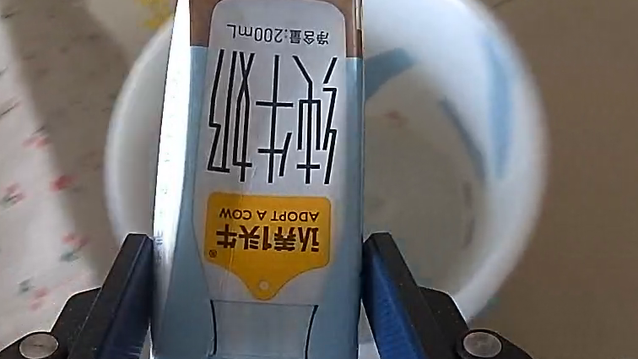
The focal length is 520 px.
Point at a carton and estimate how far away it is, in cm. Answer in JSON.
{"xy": [264, 94], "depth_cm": 12.3}
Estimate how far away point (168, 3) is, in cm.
65.8
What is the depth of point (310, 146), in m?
0.120
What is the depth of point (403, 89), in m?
0.322
